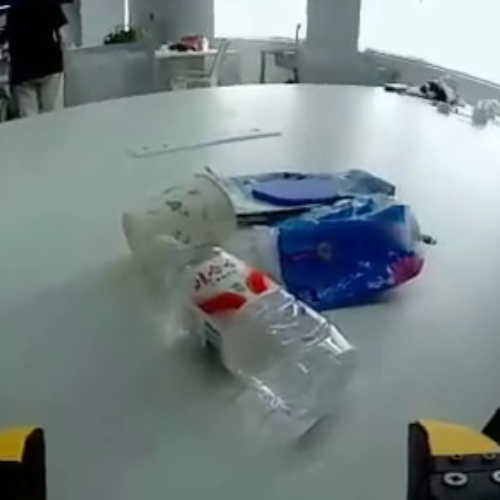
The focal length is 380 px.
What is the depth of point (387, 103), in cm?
113.7
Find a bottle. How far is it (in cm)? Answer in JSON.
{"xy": [263, 332], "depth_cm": 20.4}
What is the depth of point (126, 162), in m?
0.558
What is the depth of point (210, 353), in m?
0.252
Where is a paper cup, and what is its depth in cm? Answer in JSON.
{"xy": [192, 211], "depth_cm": 31.0}
